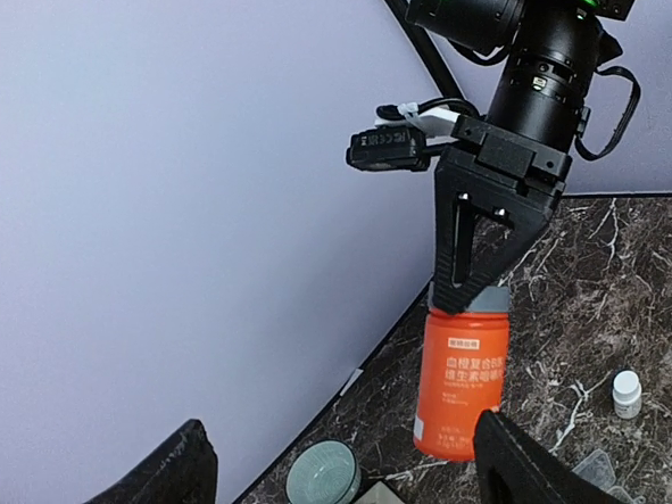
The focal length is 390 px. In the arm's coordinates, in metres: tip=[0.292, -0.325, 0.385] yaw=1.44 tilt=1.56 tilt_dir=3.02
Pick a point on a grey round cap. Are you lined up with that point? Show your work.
Grey round cap: at (495, 299)
Spot straight below the gripper: below the image
Gap right in the image: about 0.054 m
Gap up in the image: about 0.108 m
Image right, in the arm's axes = (cos(yaw), sin(yaw)) = (cos(1.44), sin(1.44)) = (0.130, 0.991)
Image up, in the arm's axes = (-sin(yaw), cos(yaw)) = (-0.991, 0.130)
Move = gap right * image right + gap up * image up = 0.054 * (0.130, 0.991) + 0.108 * (-0.991, 0.130) = (-0.100, 0.068) m
Target = tip + move = (0.292, -0.325) + (-0.100, 0.068) = (0.192, -0.257) m
Length of the move = sqrt((-0.100)^2 + 0.068^2) = 0.121 m
Lined up (within 0.02 m)? 0.121 >= 0.02, so no
